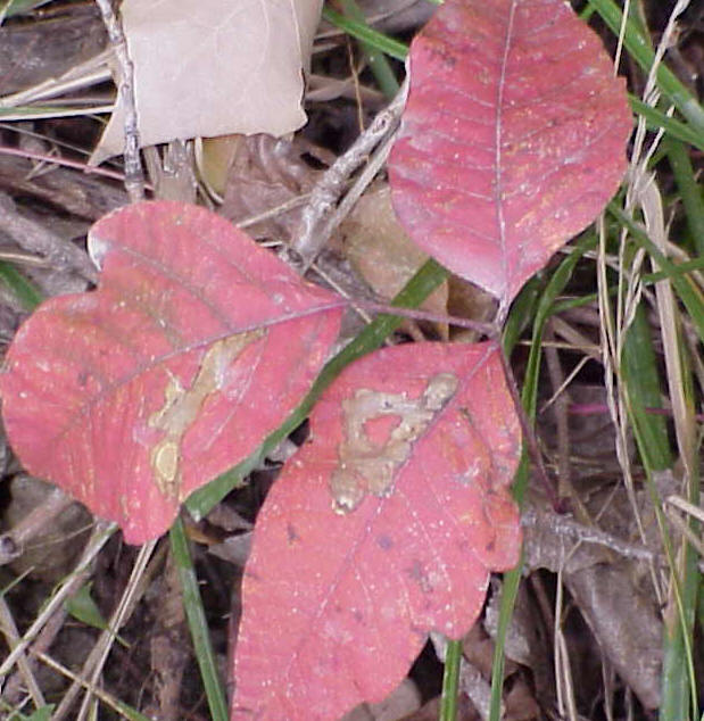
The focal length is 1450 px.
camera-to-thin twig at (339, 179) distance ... 22 centimetres
